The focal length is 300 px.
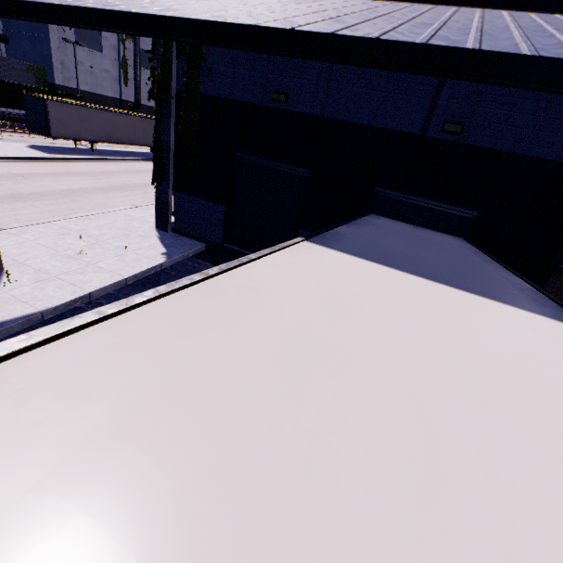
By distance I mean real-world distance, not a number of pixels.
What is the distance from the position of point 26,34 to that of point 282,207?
171 feet

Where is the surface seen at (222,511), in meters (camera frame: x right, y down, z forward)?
(-0.11, 0.45, 0.58)

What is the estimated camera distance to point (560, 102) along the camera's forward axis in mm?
6711

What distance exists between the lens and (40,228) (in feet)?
34.4

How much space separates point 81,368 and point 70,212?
606 inches

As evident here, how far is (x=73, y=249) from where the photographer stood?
376 inches

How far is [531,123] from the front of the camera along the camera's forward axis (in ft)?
23.1

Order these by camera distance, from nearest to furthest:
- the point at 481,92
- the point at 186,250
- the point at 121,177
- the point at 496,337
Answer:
the point at 496,337
the point at 481,92
the point at 186,250
the point at 121,177

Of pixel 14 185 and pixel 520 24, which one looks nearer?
pixel 520 24

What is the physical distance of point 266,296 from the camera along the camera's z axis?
157 centimetres

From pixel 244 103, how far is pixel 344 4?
4.42 m

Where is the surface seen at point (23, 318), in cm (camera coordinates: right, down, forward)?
(-542, 78, 637)

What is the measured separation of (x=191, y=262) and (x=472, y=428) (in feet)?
42.0

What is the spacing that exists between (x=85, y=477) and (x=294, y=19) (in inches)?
195

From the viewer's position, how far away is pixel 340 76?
8.30 meters

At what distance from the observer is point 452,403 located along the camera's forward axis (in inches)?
41.8

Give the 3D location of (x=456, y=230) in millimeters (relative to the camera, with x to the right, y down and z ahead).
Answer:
(5139, -1489, 8578)

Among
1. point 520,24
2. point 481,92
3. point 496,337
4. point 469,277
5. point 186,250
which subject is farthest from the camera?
point 186,250

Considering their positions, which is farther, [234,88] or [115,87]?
[115,87]

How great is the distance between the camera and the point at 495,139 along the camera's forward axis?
7397 millimetres

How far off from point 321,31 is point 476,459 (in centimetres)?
395

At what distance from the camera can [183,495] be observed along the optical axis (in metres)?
0.59

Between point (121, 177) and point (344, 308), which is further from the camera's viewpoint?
point (121, 177)
